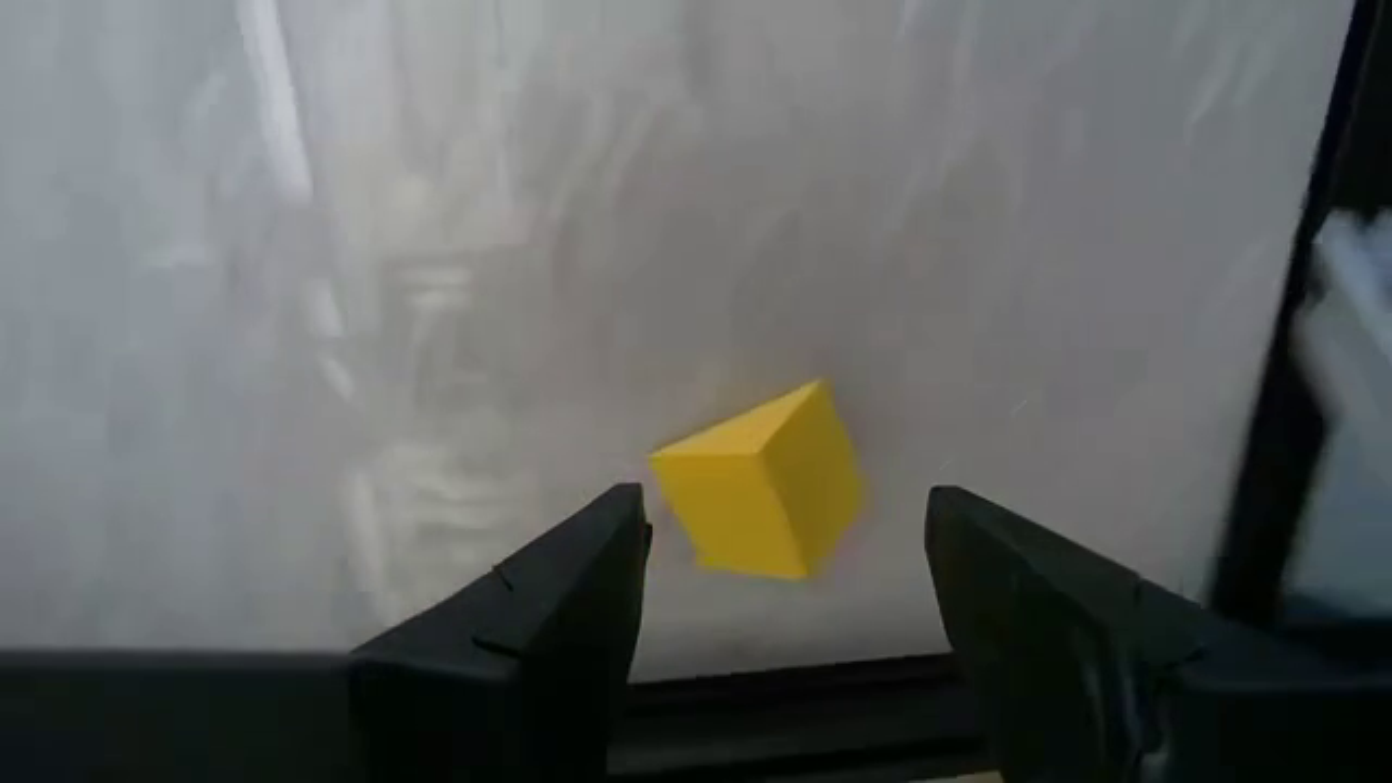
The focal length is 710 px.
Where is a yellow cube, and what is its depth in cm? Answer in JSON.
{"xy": [762, 486], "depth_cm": 13.2}
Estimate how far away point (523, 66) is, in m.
0.12
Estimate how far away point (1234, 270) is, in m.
0.15
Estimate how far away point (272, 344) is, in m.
0.13
